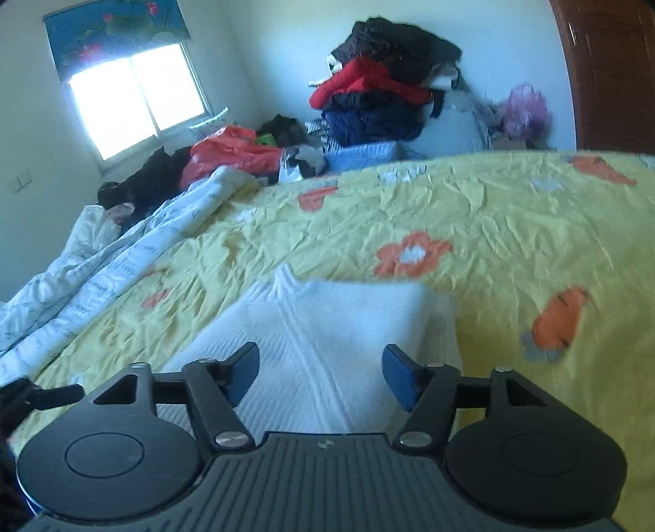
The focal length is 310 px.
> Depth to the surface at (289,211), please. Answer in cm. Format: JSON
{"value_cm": 60.9}
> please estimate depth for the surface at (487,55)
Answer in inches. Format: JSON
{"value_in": 61.0}
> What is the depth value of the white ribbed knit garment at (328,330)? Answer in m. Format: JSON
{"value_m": 0.227}
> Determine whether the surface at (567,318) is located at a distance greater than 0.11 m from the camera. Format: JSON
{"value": true}
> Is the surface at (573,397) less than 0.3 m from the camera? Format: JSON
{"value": true}
